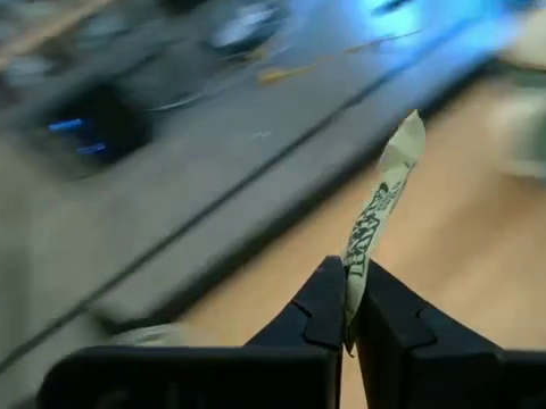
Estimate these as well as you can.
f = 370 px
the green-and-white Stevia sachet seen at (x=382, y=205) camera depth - 10.0 centimeters.
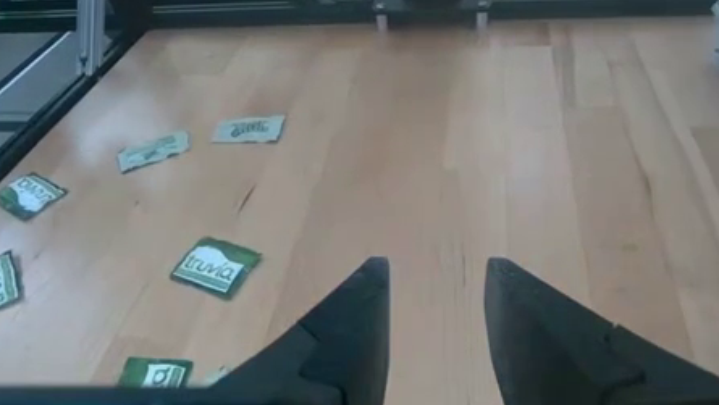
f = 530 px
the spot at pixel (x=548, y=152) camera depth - 39.8 centimeters.
